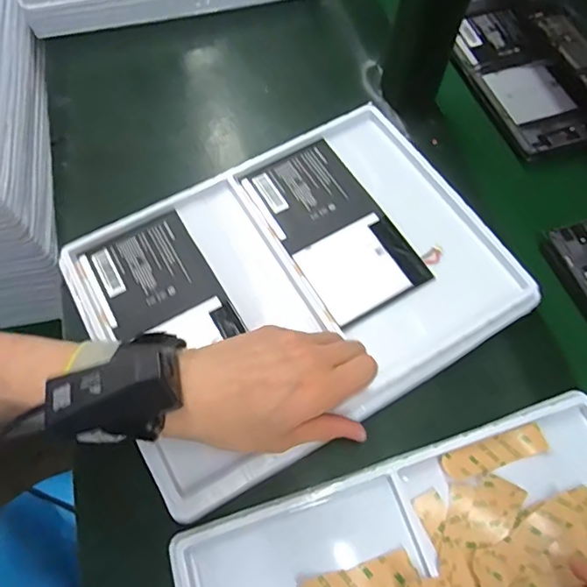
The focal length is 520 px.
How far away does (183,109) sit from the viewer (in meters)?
0.545

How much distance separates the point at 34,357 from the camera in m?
0.325

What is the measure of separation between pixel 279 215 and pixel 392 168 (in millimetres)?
115

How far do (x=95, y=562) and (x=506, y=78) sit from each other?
605mm

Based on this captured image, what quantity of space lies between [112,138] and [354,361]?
352 millimetres

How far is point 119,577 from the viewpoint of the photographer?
1.343ft

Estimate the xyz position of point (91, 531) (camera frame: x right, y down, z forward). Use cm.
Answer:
(-16.7, 19.6, 42.5)

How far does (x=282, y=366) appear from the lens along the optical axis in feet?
1.063

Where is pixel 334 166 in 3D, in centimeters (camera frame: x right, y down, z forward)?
(3.8, -11.7, 47.5)

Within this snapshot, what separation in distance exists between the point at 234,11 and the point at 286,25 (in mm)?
68

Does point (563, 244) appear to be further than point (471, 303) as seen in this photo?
Yes

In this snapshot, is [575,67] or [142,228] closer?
[142,228]

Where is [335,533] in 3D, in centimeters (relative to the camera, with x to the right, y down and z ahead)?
(3.0, 16.7, 35.9)

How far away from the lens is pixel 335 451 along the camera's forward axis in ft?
1.278

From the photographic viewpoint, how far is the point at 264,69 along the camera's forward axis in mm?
582

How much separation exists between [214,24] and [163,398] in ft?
1.675

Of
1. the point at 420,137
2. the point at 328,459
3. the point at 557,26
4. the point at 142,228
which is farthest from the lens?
the point at 557,26

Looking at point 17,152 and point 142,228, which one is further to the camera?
point 17,152

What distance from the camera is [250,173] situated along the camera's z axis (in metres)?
0.476

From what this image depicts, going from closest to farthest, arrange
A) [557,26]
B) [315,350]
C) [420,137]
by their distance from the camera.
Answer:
[315,350], [420,137], [557,26]

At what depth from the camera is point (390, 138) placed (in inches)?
19.15

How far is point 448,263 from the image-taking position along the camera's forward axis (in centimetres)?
43.2

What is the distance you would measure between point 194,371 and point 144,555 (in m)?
0.203
